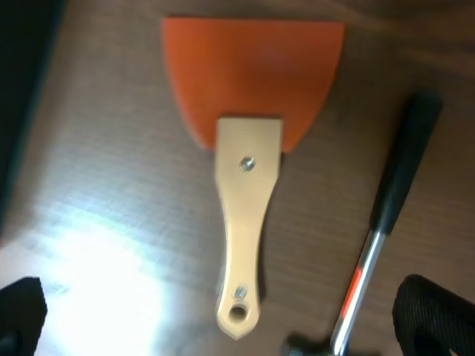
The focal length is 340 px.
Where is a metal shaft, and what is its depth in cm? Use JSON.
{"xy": [375, 238], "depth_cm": 19.5}
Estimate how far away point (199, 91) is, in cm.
18.4
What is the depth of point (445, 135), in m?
0.19
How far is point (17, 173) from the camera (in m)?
0.20
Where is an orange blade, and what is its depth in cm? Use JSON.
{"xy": [252, 67], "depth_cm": 18.1}
